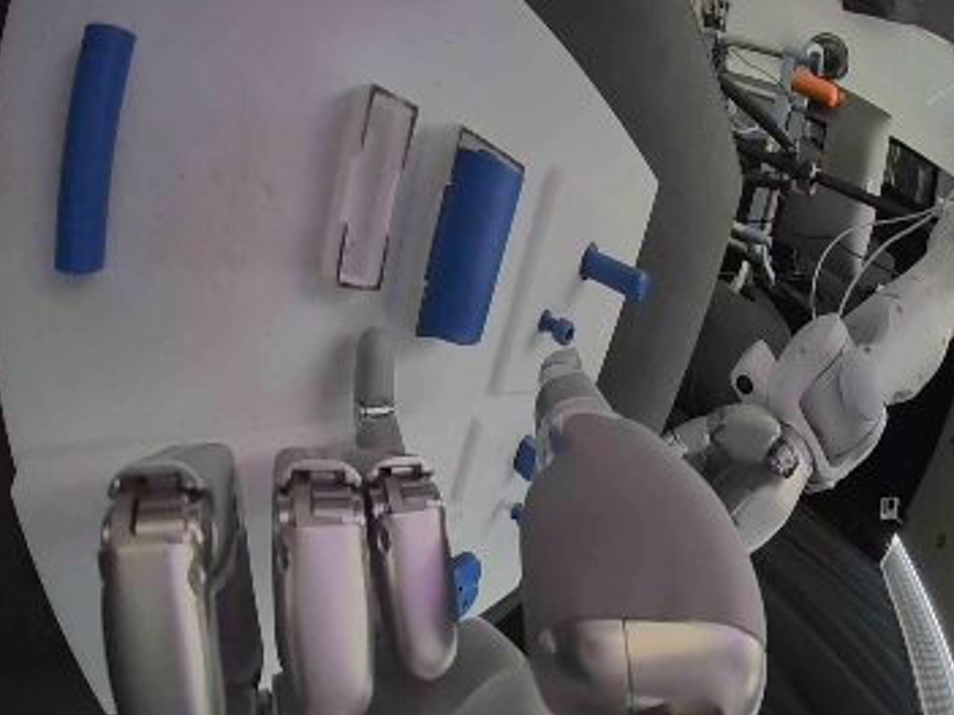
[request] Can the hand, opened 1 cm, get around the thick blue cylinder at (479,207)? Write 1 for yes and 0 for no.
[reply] 0
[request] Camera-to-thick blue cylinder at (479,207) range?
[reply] roughly 12 cm
